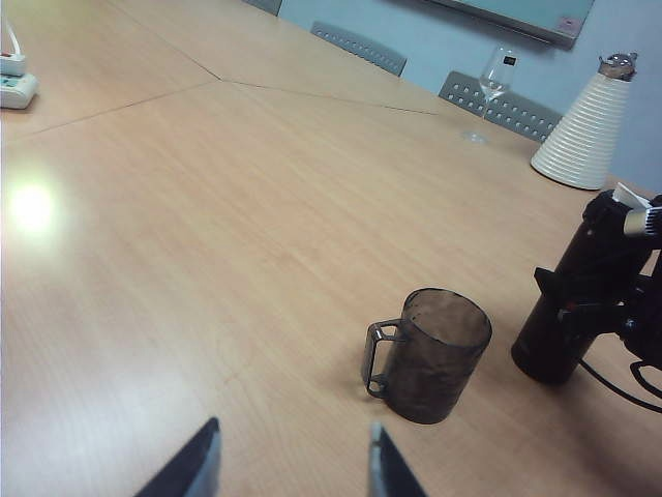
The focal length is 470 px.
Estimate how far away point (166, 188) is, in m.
0.669
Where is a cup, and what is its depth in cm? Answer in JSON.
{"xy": [445, 364], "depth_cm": 37.7}
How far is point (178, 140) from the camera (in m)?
0.812
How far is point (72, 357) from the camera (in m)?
0.401
